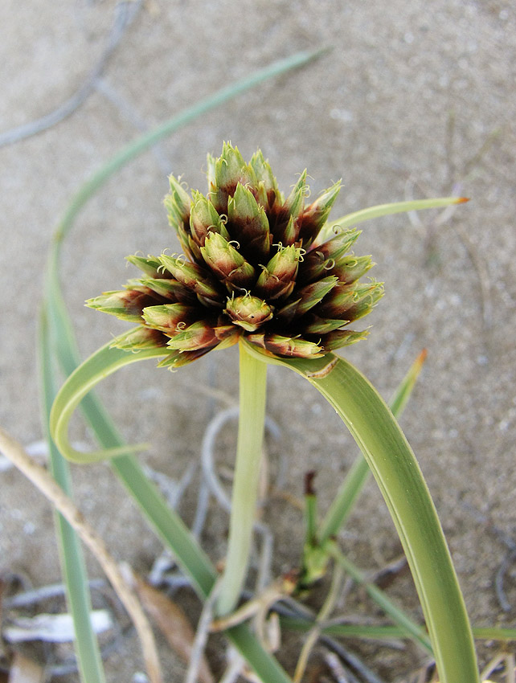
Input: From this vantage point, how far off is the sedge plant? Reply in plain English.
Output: Roughly 7 cm from the viewpoint.
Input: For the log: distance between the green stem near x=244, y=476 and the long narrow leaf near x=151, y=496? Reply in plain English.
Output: It comes to 2 cm.
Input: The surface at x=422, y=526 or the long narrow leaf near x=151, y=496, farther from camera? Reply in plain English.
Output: That's the long narrow leaf near x=151, y=496.
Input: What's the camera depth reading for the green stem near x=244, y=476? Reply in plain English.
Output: Estimated at 8 cm.
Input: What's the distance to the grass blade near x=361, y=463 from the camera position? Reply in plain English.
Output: 10 cm, roughly.
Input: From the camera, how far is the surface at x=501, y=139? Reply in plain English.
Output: 14 cm, roughly.
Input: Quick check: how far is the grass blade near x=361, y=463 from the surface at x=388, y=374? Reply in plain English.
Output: It comes to 4 cm.
